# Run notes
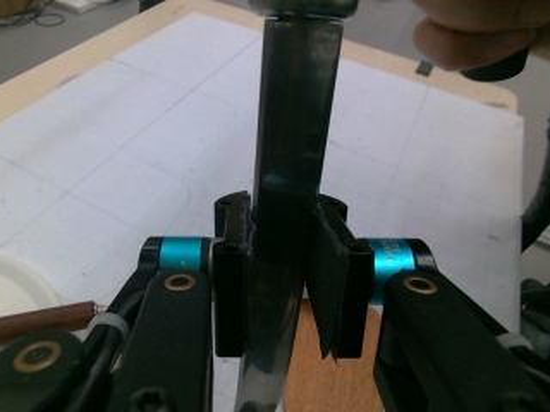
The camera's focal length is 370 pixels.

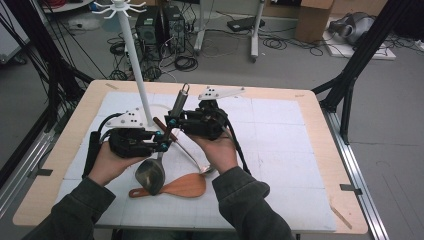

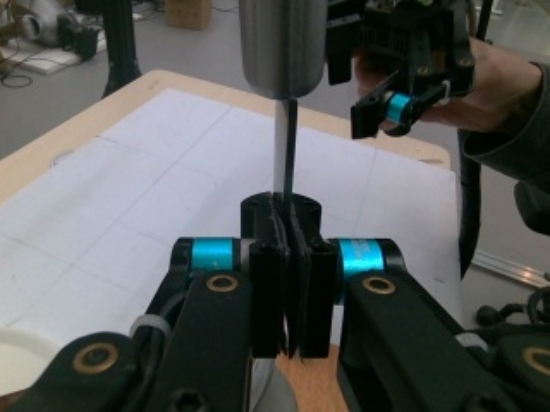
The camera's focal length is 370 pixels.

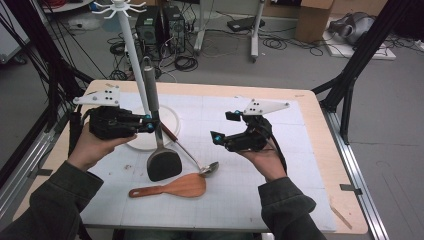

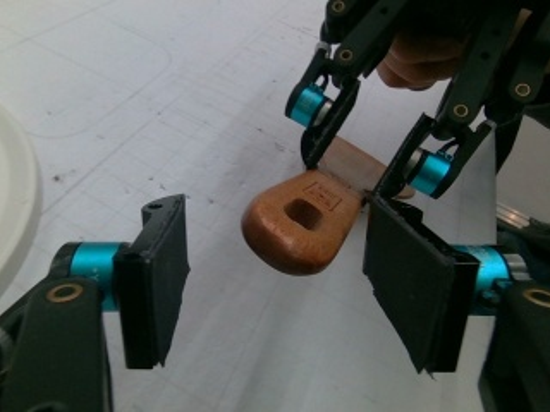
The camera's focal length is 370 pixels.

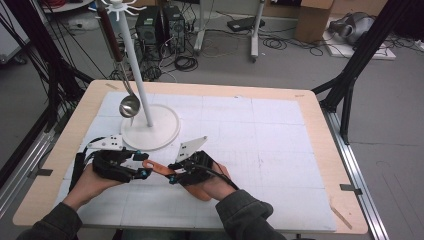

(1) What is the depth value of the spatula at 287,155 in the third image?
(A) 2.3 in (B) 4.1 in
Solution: B
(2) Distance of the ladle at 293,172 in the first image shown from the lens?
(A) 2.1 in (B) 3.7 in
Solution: B
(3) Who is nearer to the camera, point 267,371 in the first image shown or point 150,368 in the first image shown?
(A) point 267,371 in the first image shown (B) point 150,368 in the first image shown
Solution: B
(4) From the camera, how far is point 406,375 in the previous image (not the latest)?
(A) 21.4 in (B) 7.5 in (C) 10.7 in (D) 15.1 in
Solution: B
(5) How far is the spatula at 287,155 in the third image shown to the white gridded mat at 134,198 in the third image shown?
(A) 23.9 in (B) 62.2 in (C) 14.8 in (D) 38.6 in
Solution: C
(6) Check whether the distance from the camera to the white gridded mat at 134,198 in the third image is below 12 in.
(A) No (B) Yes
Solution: A
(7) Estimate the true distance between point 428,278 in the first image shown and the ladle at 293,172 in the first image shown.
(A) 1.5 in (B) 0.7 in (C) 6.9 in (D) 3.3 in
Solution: A
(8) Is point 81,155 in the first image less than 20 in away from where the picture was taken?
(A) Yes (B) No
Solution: A
